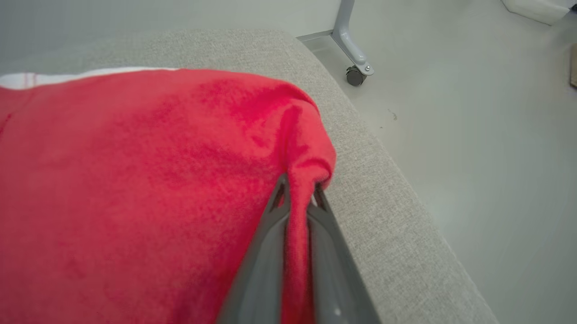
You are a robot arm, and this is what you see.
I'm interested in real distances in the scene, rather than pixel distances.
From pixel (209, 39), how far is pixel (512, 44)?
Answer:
Approx. 131.8 centimetres
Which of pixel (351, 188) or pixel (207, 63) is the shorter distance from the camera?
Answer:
Pixel (351, 188)
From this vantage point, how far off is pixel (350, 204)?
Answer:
Approx. 16.4 centimetres
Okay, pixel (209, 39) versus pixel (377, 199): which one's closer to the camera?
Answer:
Pixel (377, 199)
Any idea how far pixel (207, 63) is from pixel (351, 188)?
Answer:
Approx. 16.8 centimetres
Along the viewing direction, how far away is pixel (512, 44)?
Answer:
Approx. 91.8 centimetres
